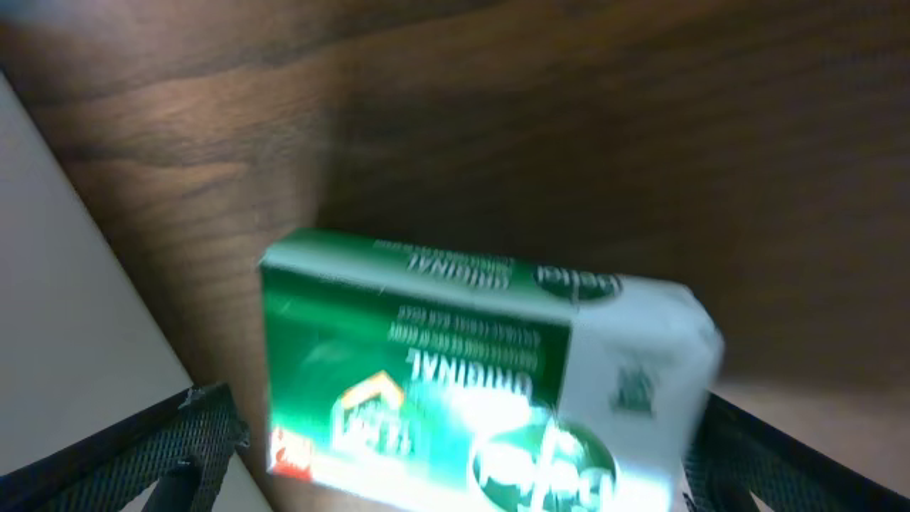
Operator: Would you say the soap box at [491, 379] is less than 0.39 in from the gripper's fingertips? Return JSON.
Robot: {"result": false}
